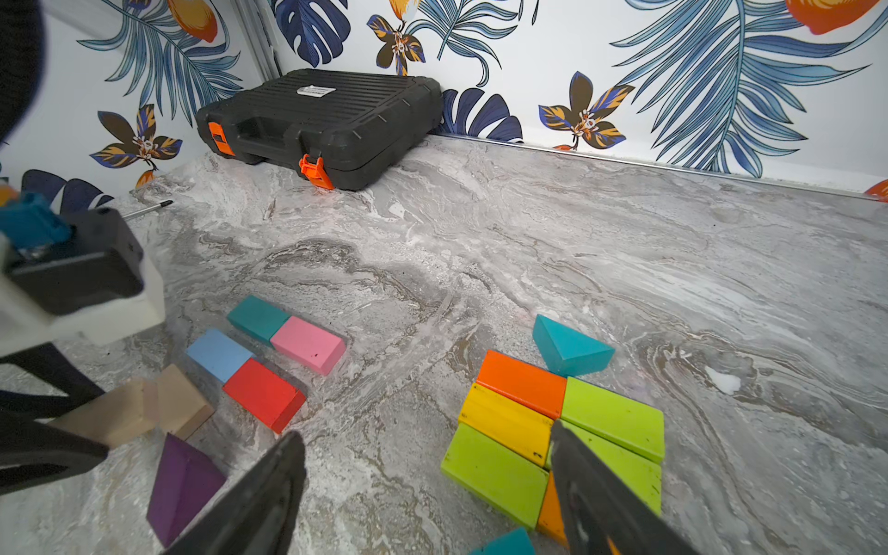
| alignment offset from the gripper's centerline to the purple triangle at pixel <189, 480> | 0.15 metres to the left; 0.11 metres down |
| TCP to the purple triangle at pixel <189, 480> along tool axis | 0.05 metres |
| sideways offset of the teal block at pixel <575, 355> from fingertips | 0.10 metres to the right |
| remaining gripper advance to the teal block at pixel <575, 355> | 0.11 metres |
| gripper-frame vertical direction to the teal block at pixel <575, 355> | down |
